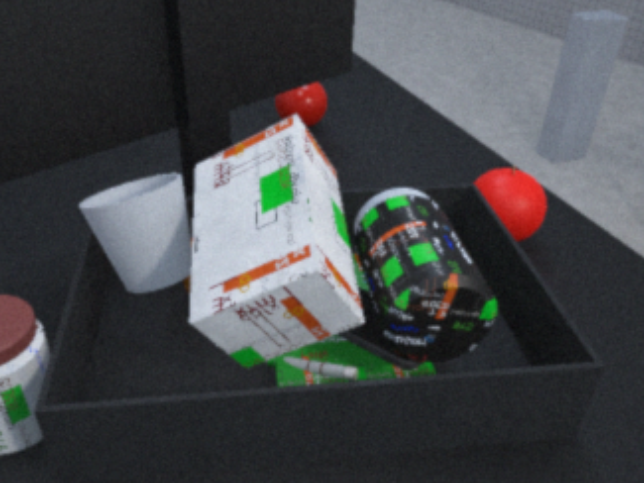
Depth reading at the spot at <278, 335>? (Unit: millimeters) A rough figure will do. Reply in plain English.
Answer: Somewhere near 430 mm.
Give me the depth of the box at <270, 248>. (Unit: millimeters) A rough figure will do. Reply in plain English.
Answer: About 416 mm from the camera.
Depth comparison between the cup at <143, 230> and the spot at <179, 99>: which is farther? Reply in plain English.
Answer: It's the spot at <179, 99>.
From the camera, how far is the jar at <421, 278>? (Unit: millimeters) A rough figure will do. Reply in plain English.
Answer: 429 mm, roughly.
